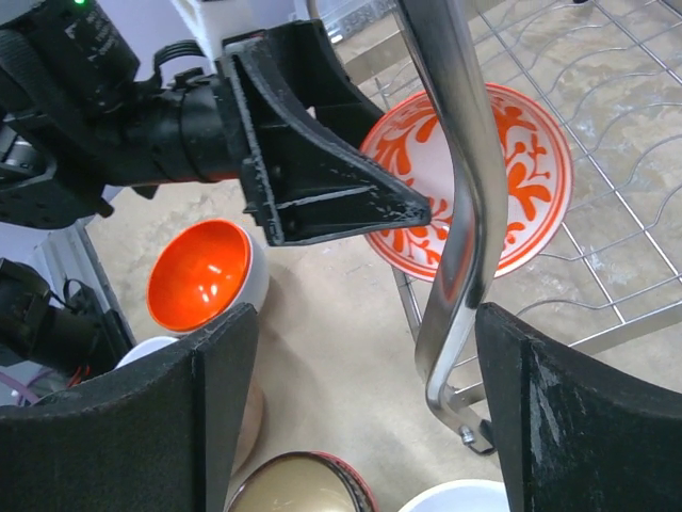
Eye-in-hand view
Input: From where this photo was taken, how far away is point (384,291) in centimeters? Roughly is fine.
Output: It's about 41 cm away.
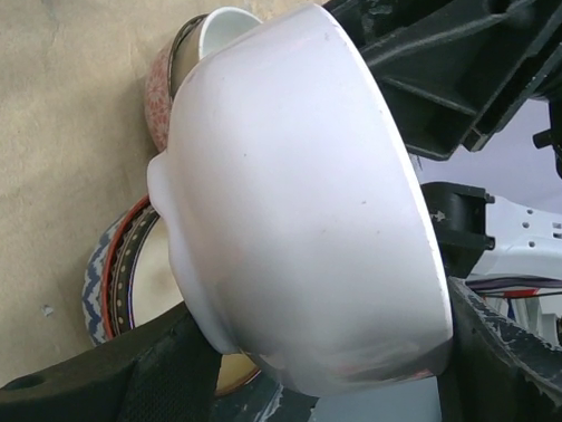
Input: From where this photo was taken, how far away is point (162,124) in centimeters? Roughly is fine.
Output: It's about 28 cm away.
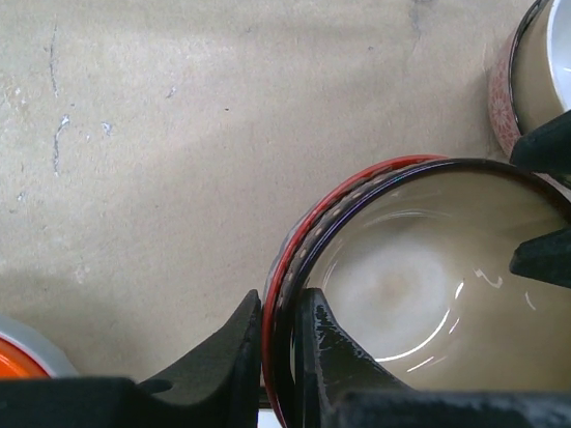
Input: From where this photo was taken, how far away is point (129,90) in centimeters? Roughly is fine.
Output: It's about 24 cm away.
